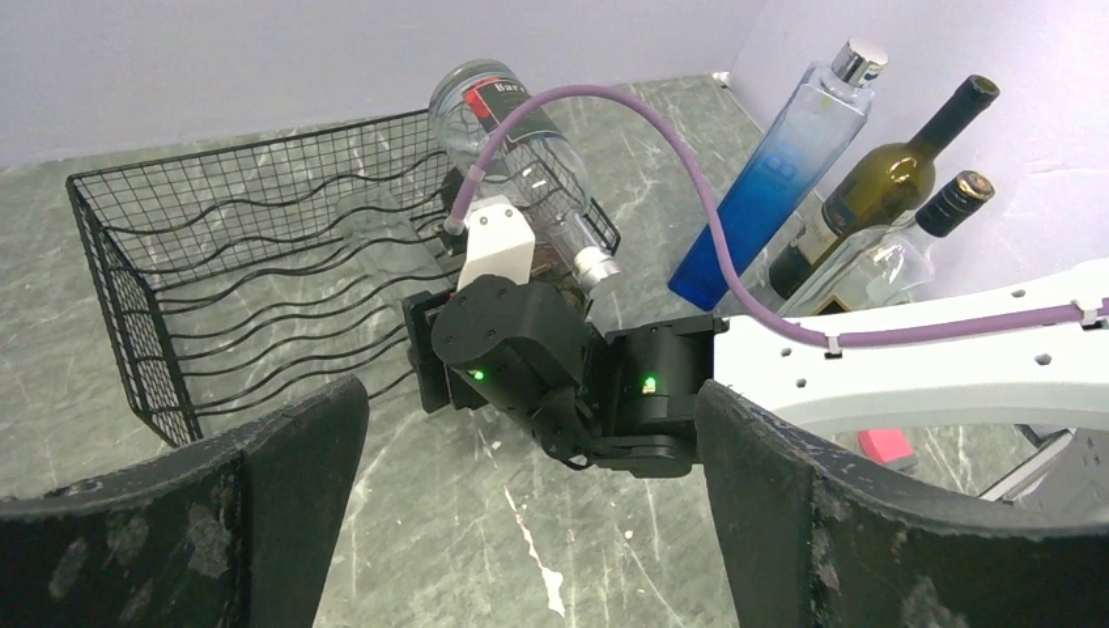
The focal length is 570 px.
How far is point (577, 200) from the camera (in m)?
0.472
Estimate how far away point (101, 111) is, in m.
0.563
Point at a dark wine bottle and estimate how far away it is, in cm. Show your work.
Position in the image: (887, 183)
Endpoints: (768, 274), (974, 118)
Size in pixels = √((974 − 768)² + (274 − 118)²) = 258 px
Real size ≈ 26.1 cm
Distance = focal length × real size / size in pixels = 570 × 26.1 / 258 = 57.7 cm
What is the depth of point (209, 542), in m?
0.078
